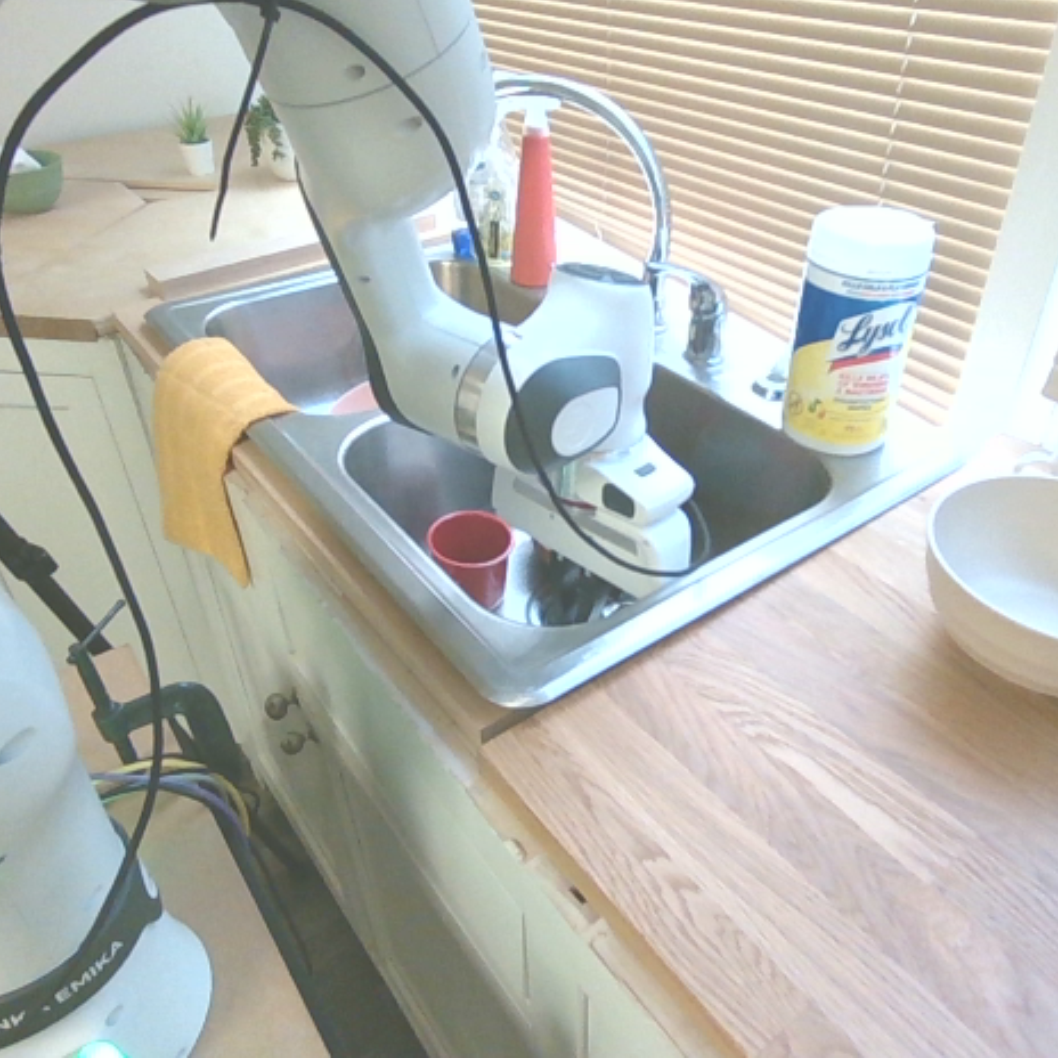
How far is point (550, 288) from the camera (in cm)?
63.2
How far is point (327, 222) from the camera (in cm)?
52.5
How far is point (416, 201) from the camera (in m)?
0.461
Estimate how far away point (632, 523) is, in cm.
69.0
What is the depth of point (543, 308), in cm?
61.8
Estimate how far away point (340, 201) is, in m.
0.473
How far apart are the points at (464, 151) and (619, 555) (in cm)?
36.7
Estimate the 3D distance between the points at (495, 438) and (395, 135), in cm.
22.0
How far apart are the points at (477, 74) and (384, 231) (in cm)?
15.6
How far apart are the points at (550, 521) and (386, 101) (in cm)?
42.1
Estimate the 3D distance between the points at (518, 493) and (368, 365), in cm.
19.6
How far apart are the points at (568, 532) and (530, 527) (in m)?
0.049
